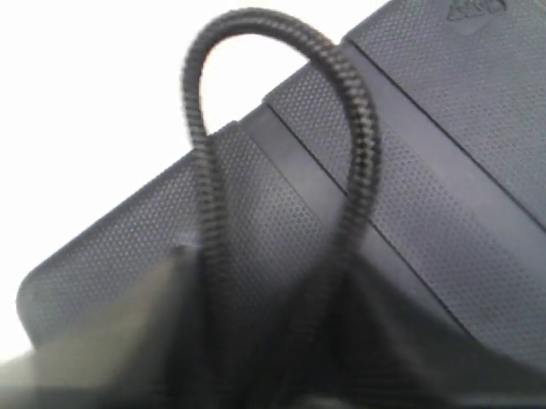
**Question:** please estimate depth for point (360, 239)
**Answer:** 5.1 inches

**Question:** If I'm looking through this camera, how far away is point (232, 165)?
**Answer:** 5.5 inches

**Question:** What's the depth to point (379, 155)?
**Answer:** 5.3 inches

